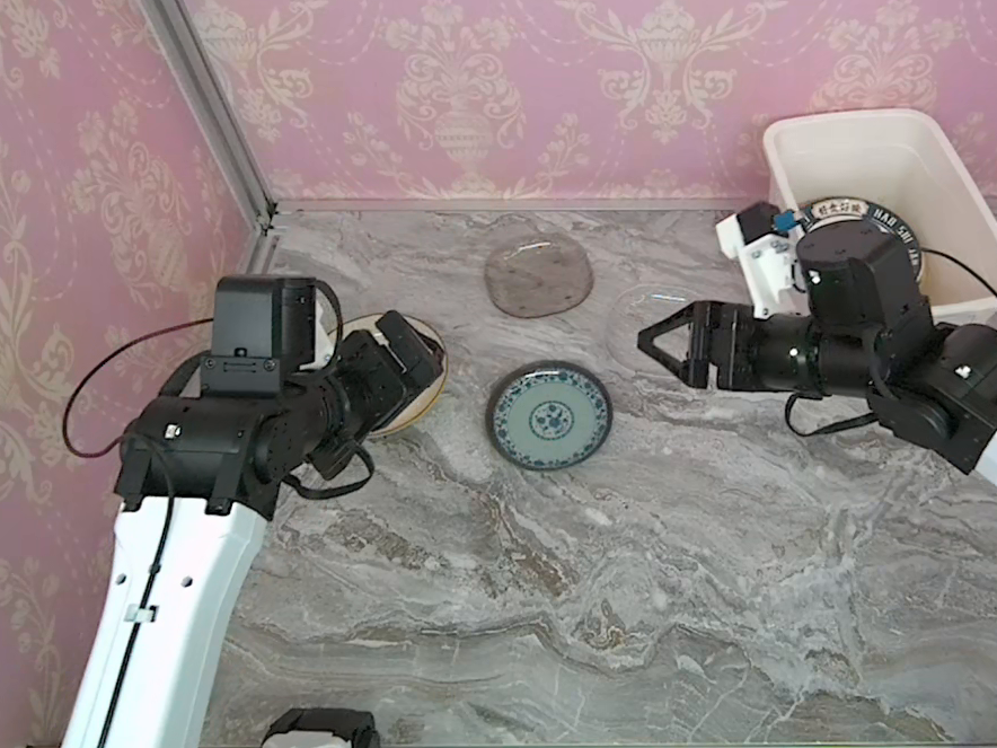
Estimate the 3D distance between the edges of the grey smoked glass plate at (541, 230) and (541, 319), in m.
0.132
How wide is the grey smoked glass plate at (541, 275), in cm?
15.4
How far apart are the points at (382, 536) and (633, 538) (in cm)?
27.5
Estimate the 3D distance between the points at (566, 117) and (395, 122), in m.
0.240
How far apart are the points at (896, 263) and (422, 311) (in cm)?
72.5
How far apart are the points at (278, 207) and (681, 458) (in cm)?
73.5
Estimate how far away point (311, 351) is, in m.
0.564
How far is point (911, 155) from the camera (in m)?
1.121
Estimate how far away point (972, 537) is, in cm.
91.7
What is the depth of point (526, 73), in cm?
109.8
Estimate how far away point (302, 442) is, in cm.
52.5
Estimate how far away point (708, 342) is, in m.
0.625
